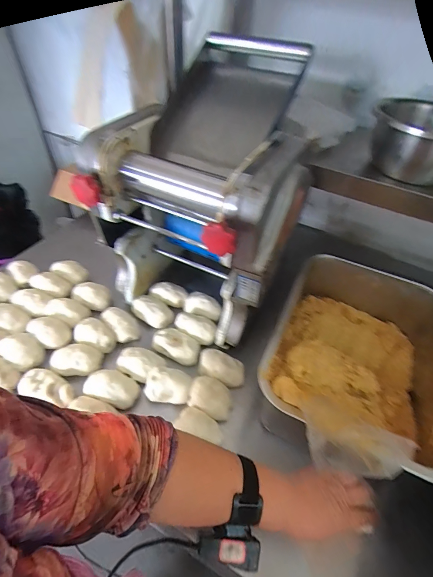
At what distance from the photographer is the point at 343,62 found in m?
0.892

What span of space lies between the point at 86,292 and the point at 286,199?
45.7cm

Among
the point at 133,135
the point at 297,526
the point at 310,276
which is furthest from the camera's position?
the point at 310,276

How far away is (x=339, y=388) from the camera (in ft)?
1.448

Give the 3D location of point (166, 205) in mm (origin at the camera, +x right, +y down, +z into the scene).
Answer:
(-78, -129, 471)

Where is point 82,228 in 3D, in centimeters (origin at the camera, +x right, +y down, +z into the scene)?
(-37.8, -16.9, 85.9)

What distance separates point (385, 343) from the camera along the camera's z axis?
590 mm

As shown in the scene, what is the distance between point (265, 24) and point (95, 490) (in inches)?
37.81

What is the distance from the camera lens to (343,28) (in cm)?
82.8

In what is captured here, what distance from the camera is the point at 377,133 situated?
1.725 ft

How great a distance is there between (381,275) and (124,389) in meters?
0.516

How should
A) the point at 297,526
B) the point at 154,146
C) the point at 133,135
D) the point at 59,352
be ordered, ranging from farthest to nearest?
the point at 59,352
the point at 154,146
the point at 133,135
the point at 297,526

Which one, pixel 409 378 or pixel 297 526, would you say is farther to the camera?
pixel 409 378

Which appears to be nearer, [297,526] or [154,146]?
[297,526]

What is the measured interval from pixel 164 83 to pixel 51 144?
83.4 cm

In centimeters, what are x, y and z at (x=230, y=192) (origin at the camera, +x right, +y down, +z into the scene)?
(1.7, -11.6, 36.7)

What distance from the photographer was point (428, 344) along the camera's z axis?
53.2 cm

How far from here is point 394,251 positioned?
2.879ft

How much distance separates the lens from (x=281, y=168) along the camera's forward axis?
39.9cm

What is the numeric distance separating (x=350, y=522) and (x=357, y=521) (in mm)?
13

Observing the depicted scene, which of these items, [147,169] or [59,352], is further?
[59,352]

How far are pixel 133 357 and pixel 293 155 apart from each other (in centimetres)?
41.9

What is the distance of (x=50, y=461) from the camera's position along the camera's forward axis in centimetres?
21.0
